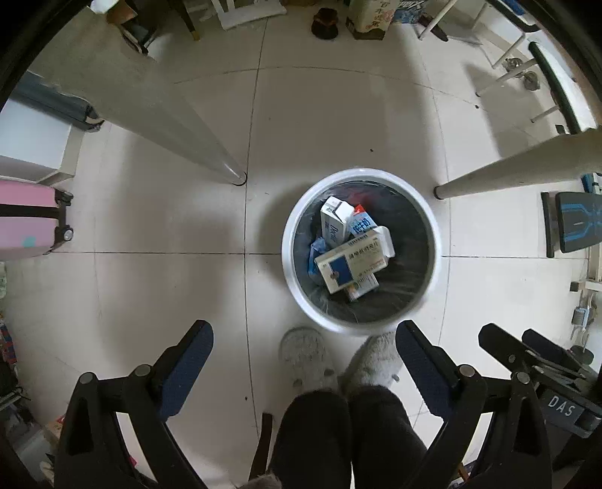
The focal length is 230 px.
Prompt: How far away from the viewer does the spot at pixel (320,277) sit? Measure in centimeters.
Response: Seen from the camera, the spot at pixel (320,277) lies at a depth of 42.6 cm.

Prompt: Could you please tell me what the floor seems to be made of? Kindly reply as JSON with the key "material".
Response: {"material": "tile"}

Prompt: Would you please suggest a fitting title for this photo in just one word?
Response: Disposal

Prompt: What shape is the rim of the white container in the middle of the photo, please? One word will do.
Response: Round

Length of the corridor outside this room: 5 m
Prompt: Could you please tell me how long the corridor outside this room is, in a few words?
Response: 5 m long

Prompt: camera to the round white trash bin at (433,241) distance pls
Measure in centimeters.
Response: The round white trash bin at (433,241) lies at roughly 31.9 cm from the camera.

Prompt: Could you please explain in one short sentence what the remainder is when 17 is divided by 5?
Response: The remainder is 2, because 5 goes into 17 three times to make 15.

